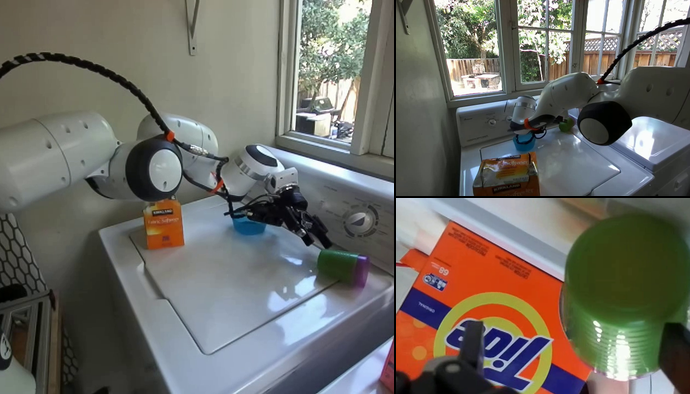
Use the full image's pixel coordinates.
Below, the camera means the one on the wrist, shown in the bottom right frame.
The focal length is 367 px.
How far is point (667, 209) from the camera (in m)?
0.167
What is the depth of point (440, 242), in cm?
41.1
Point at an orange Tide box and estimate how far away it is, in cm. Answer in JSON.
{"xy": [480, 276], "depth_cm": 41.1}
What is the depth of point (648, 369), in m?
0.185
